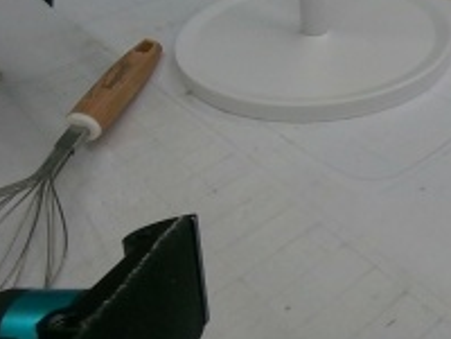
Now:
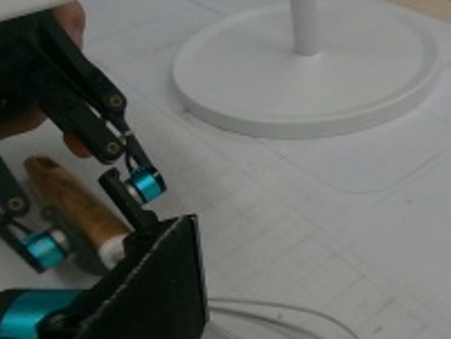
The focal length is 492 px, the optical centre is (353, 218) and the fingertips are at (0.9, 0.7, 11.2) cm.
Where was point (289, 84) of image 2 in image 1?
[296, 65]
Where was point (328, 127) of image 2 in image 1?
[336, 110]
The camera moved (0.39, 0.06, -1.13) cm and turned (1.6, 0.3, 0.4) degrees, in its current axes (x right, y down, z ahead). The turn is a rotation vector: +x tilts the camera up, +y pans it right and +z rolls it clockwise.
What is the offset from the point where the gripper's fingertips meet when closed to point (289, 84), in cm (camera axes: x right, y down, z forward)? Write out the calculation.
Match in image 1: (296, 65)
Lens distortion: small
With the camera's turn undone = (296, 65) rotated by (-1.6, -0.3, -0.4) degrees = (293, 80)
Parallax in x = 293 − 289 = 4 px, too small to triangulate
Depth ≈ 34.7 cm
Right of the camera = (x − centre x) × depth / focal length = (289 − 353) × 34.7 / 492 = -4.5 cm
Down from the camera = (y − centre y) × depth / focal length = (84 − 218) × 34.7 / 492 = -9.5 cm
Offset = (right, down, depth) − fingertips = (-4.5, -9.5, 34.7) − (0.9, 0.7, 11.2) = (-5.4, -10.2, 23.5) cm
If I closed now, would that point be between the fingertips? no
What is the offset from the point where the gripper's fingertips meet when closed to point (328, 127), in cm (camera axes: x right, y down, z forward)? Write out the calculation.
Match in image 1: (336, 110)
Lens distortion: small
With the camera's turn undone = (336, 110) rotated by (-1.6, -0.3, -0.4) degrees = (333, 124)
Parallax in x = 333 − 328 = 5 px, too small to triangulate
Depth ≈ 31.4 cm
Right of the camera = (x − centre x) × depth / focal length = (328 − 353) × 31.4 / 492 = -1.6 cm
Down from the camera = (y − centre y) × depth / focal length = (127 − 218) × 31.4 / 492 = -5.8 cm
Offset = (right, down, depth) − fingertips = (-1.6, -5.8, 31.4) − (0.9, 0.7, 11.2) = (-2.5, -6.5, 20.2) cm
If I closed now, would that point be between the fingertips? no
